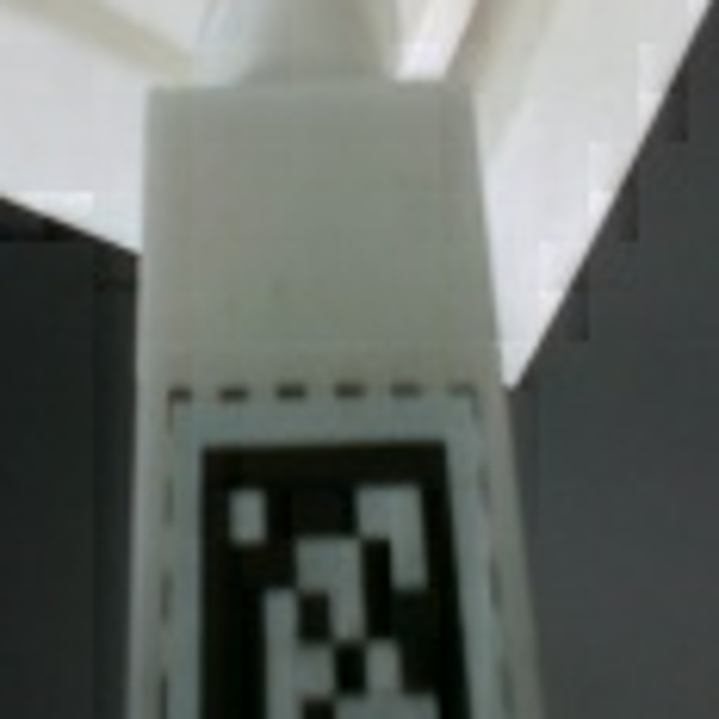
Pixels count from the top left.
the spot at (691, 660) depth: 0.270 m
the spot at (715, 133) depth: 0.193 m
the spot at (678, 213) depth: 0.201 m
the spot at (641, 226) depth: 0.202 m
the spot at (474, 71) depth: 0.156 m
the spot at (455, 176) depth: 0.084 m
